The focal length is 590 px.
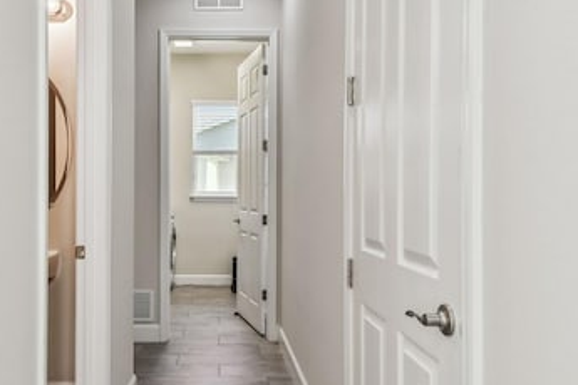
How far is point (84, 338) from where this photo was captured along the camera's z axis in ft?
7.57

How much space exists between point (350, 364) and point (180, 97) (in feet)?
18.9

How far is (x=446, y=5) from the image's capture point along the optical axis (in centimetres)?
125

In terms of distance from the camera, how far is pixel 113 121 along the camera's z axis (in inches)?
98.6

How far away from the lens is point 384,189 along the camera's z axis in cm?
169

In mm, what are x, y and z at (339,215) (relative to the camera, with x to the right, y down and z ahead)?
(184, 86, 2271)

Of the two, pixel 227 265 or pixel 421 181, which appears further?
pixel 227 265

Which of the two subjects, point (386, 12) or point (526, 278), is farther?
point (386, 12)

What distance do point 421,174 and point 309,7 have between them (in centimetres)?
196

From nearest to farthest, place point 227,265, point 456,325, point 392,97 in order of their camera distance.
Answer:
point 456,325 → point 392,97 → point 227,265

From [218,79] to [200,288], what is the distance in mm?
2602

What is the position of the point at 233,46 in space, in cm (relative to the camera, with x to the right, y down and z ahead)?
(-65, -170, 682)

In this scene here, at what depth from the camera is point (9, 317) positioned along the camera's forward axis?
123 centimetres

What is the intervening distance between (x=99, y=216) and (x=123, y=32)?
98cm

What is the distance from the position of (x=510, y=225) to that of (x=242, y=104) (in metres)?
4.50

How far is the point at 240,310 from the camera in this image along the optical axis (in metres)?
5.43

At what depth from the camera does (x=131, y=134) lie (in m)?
3.03

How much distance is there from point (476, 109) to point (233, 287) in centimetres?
606

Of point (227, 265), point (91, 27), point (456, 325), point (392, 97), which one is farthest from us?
point (227, 265)

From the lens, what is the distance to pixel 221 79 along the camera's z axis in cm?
737

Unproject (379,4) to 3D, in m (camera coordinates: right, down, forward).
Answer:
(0.25, -0.54, 1.74)

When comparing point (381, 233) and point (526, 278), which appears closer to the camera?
point (526, 278)

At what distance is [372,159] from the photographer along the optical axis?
1.80 metres
